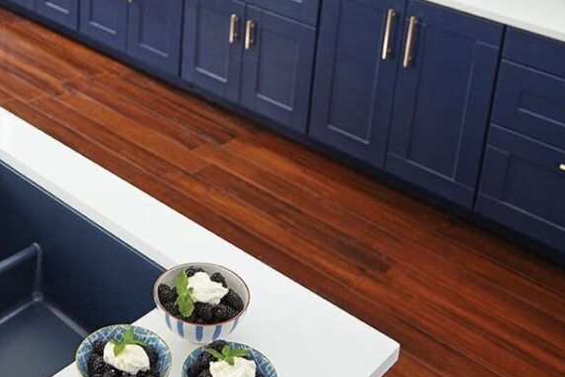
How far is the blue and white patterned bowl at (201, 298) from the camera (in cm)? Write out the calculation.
Endpoints: (154, 300), (250, 300)
Real size ≈ 15.9 cm
Size in pixels = 250 − 154 = 96 px
Focal length ≈ 980 px
Distance = focal length × real size ÷ size in pixels = 980 × 15.9 ÷ 96 = 162.3 cm
